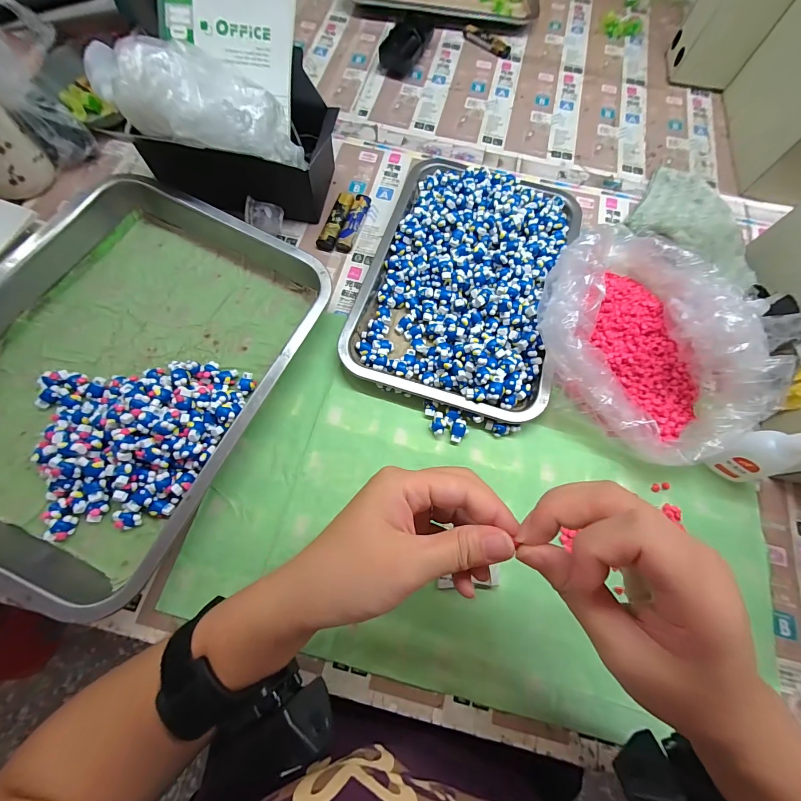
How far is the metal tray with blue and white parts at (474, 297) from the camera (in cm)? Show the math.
Edge pixels: (485, 169), (433, 432)
Physical size ≈ 29.0 cm
Size in pixels = √((485 - 433)² + (432 - 169)²) = 268 px
Focal length ≈ 350 px
Depth = focal length · physical size / size in pixels = 350 · 29.0 / 268 = 37.9 cm
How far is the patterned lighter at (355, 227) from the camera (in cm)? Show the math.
Edge pixels: (365, 195), (340, 252)
Physical size ≈ 7.4 cm
Size in pixels = √((365 - 340)² + (252 - 195)²) = 62 px
Depth = focal length · physical size / size in pixels = 350 · 7.4 / 62 = 41.8 cm
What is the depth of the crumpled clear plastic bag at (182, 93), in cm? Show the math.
Edge pixels: (85, 50), (306, 166)
Physical size ≈ 23.5 cm
Size in pixels = √((306 - 85)² + (166 - 50)²) = 250 px
Depth = focal length · physical size / size in pixels = 350 · 23.5 / 250 = 32.9 cm
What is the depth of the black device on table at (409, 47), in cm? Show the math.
Edge pixels: (427, 18), (387, 76)
Physical size ≈ 10.3 cm
Size in pixels = √((427 - 387)² + (76 - 18)²) = 70 px
Depth = focal length · physical size / size in pixels = 350 · 10.3 / 70 = 51.5 cm
